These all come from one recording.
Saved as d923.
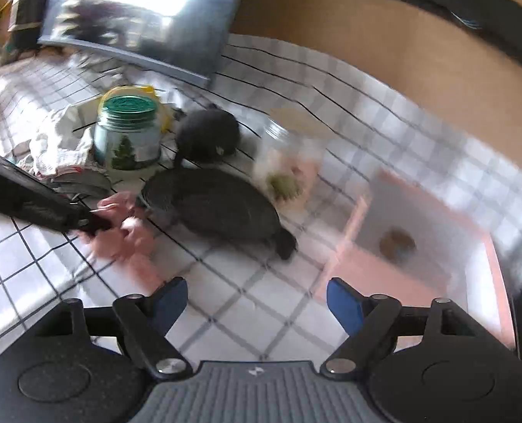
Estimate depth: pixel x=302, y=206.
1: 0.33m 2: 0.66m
1
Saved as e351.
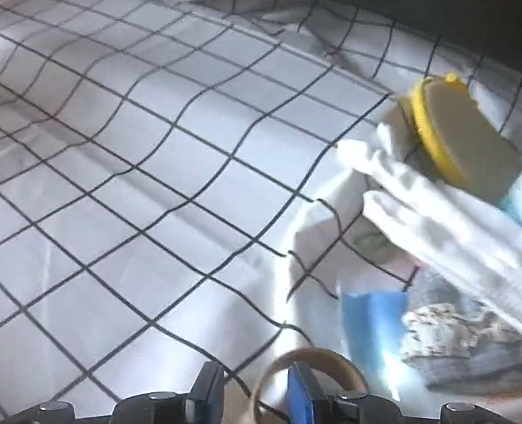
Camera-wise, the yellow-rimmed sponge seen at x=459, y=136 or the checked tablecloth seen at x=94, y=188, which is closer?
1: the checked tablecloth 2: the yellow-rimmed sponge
1
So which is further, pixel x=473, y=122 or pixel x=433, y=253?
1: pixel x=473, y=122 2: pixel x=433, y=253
1
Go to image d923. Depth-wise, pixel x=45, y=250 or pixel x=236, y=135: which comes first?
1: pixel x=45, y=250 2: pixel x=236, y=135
1
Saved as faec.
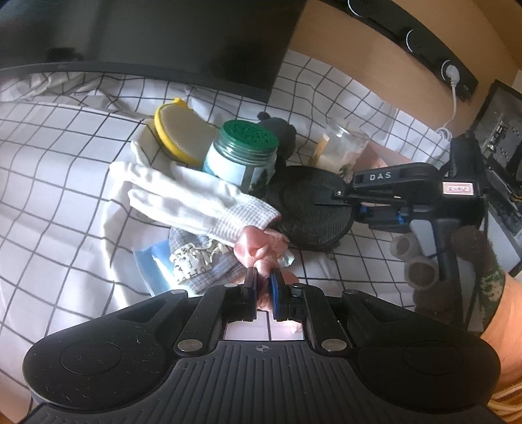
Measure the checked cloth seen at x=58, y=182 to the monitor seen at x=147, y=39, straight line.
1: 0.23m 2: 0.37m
1
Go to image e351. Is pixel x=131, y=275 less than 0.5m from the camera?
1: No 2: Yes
2
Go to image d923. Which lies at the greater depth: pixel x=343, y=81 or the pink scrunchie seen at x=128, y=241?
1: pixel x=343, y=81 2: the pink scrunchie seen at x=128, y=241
1
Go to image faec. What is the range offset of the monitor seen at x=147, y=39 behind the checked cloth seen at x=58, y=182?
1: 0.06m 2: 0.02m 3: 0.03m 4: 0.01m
1
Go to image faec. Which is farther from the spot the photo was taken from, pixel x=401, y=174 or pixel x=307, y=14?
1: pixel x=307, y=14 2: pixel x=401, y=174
1
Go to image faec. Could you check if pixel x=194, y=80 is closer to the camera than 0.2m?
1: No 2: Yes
1
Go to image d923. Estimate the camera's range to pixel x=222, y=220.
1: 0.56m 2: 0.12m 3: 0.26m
3
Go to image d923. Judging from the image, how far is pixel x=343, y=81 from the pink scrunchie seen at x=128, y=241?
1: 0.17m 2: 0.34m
2
